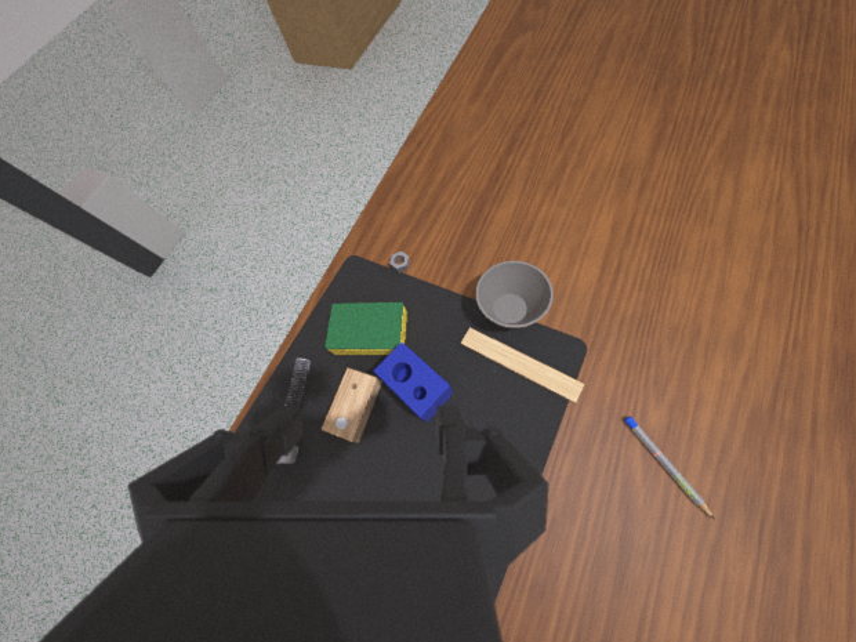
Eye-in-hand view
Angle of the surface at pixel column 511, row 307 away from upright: 90 deg
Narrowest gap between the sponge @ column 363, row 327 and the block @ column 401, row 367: 0.007 meters
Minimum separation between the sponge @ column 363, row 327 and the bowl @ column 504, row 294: 0.095 meters
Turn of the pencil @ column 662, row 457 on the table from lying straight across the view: 59 deg
